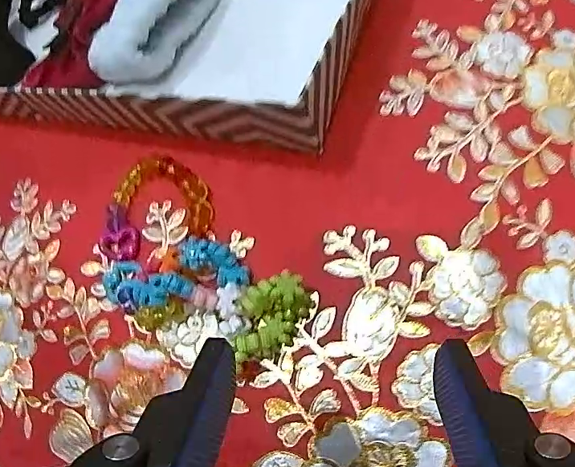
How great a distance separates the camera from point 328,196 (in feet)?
0.66

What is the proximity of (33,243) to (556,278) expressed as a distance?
248mm

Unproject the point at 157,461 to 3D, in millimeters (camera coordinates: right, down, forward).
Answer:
(-23, 40, 78)

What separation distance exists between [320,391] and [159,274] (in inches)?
3.04

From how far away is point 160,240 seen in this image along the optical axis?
0.22 metres

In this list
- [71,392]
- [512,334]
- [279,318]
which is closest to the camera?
[512,334]

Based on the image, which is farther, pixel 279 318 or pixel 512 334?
pixel 279 318

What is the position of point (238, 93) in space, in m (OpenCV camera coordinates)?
(-0.024, -0.068, 0.233)

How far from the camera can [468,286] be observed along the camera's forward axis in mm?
170

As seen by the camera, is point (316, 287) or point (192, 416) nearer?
point (192, 416)

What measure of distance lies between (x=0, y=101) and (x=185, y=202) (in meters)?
0.15

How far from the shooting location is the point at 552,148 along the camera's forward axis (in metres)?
0.18

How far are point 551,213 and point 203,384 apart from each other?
0.14 metres

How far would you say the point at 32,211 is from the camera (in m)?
0.25

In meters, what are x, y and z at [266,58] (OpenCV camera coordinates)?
(-0.012, -0.087, 0.237)

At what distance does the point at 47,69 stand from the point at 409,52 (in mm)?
210

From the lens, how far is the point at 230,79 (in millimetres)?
239

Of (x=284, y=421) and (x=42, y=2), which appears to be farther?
(x=42, y=2)

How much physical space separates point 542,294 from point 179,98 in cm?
15.9

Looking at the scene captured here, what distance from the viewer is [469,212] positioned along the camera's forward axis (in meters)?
0.18

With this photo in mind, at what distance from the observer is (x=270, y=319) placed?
7.11 inches

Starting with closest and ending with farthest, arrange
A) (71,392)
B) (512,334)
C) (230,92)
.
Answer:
(512,334) → (71,392) → (230,92)

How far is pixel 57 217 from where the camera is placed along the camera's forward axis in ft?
0.80
